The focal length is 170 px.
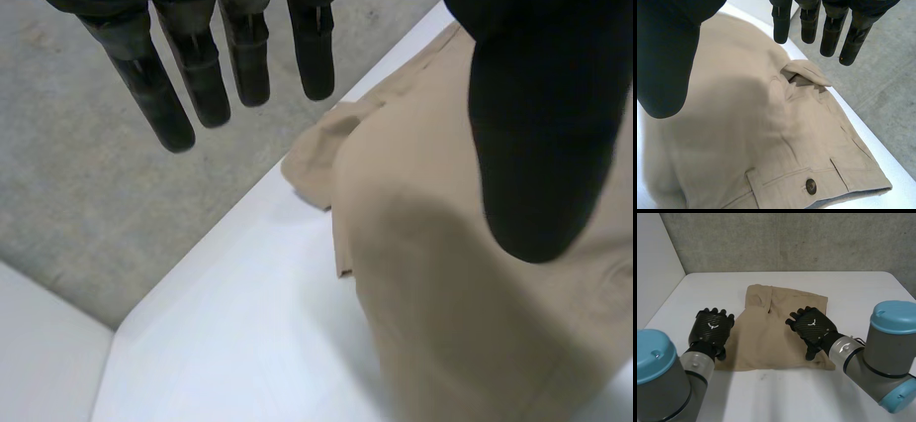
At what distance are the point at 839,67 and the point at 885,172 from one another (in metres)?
0.42

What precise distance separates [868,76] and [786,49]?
331 mm

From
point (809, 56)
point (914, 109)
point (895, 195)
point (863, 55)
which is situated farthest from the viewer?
point (809, 56)

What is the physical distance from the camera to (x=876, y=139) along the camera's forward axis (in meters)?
0.58

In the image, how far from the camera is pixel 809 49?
0.82 m

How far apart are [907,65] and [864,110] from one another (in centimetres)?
19.6

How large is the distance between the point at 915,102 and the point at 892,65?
14.0 centimetres

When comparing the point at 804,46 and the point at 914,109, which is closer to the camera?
the point at 914,109

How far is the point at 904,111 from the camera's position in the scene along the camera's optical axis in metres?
0.55

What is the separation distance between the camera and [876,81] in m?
0.61

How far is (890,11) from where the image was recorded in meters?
0.59

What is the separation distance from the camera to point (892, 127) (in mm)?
565

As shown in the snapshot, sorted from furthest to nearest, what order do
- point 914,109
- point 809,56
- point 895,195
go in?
point 809,56 > point 914,109 > point 895,195

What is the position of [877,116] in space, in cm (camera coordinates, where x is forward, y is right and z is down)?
(59.8, 36.1, 4.9)

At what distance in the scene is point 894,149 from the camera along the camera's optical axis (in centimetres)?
55.6

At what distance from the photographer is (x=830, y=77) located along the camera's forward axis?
0.73m

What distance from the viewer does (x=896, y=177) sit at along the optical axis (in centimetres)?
45.9

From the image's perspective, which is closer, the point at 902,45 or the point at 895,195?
the point at 895,195

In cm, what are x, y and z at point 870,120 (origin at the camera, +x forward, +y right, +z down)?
(61.3, 34.1, 6.2)

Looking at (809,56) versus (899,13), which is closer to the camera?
(899,13)

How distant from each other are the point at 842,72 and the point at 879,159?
14.05 inches

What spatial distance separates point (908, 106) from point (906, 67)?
0.417ft

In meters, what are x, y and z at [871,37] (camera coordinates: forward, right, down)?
(0.628, 0.355, -0.242)
